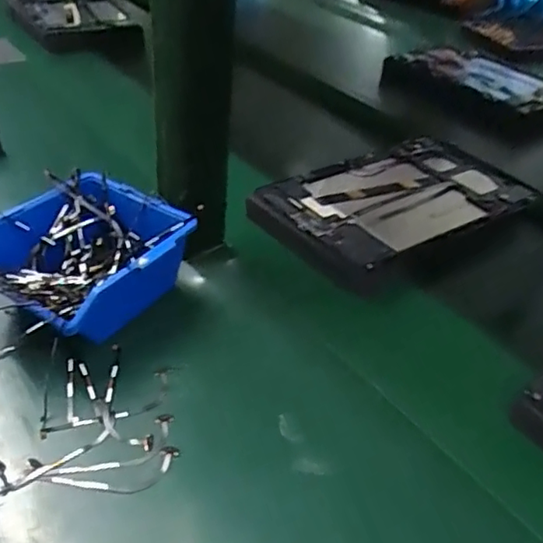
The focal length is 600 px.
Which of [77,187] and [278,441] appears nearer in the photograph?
[278,441]

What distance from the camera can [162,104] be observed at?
0.415 meters

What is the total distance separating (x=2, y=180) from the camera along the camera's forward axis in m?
0.613

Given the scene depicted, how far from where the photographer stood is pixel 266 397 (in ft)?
1.265

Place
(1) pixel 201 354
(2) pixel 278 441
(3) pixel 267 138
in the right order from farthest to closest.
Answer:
(3) pixel 267 138 → (1) pixel 201 354 → (2) pixel 278 441

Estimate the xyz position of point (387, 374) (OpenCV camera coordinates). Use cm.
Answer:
(7.7, 6.9, 40.2)

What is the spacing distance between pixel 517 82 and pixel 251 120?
394mm

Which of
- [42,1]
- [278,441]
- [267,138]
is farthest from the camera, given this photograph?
[42,1]

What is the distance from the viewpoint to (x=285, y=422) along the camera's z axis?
1.229 feet

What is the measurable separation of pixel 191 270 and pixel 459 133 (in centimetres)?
59.6

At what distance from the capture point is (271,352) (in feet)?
1.361

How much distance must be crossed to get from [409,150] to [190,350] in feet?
1.232

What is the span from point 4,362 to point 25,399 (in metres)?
0.039

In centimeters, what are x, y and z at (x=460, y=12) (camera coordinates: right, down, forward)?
(38.1, -52.0, 120.0)

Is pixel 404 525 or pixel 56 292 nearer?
pixel 404 525

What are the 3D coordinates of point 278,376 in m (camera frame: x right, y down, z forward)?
(0.004, 0.070, 0.400)

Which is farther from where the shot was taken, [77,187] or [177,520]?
[77,187]

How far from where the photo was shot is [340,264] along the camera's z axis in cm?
48.5

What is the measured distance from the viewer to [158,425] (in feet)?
1.194

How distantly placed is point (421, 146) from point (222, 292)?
0.329 meters

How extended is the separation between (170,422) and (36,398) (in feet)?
0.281

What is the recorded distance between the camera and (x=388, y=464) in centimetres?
35.8

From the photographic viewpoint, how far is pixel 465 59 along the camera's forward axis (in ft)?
3.031
